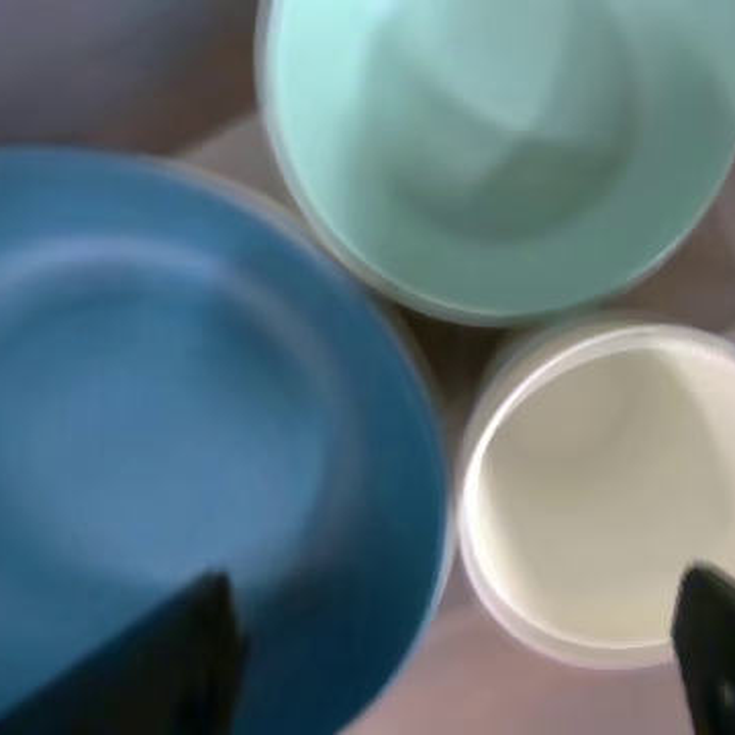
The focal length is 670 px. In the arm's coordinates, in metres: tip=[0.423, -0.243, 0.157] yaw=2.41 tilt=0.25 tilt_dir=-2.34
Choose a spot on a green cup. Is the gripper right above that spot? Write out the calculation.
Green cup: at (507, 131)
Where the gripper would land: (460, 371)
Error right in the image ≈ 0.015 m
Error up in the image ≈ 0.085 m
Image right, in the arm's axes = (cos(yaw), sin(yaw)) = (cos(2.41), sin(2.41)) = (-0.744, 0.668)
Image up, in the arm's axes = (-sin(yaw), cos(yaw)) = (-0.668, -0.744)
Move = error right · image right + error up · image up = 0.015 · (-0.744, 0.668) + 0.085 · (-0.668, -0.744) = (-0.068, -0.053) m
Goal = tip + move = (0.423, -0.243) + (-0.068, -0.053) = (0.355, -0.296) m
Length of the move = √((-0.068)² + (-0.053)²) = 0.086 m
Lined up (within 0.02 m)? 0.086 ≥ 0.02, so no
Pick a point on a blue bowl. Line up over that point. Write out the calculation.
Blue bowl: at (121, 415)
Where the gripper would land: (460, 371)
Error right in the image ≈ -0.117 m
Error up in the image ≈ -0.011 m
Image right, in the arm's axes = (cos(yaw), sin(yaw)) = (cos(2.41), sin(2.41)) = (-0.744, 0.668)
Image up, in the arm's axes = (-sin(yaw), cos(yaw)) = (-0.668, -0.744)
Move = error right · image right + error up · image up = -0.117 · (-0.744, 0.668) + (-0.011) · (-0.668, -0.744) = (0.094, -0.070) m
Goal = tip + move = (0.423, -0.243) + (0.094, -0.070) = (0.517, -0.313) m
Length of the move = √(0.094² + (-0.070)²) = 0.117 m
Lined up already (within 0.02 m)? 0.117 ≥ 0.02, so no
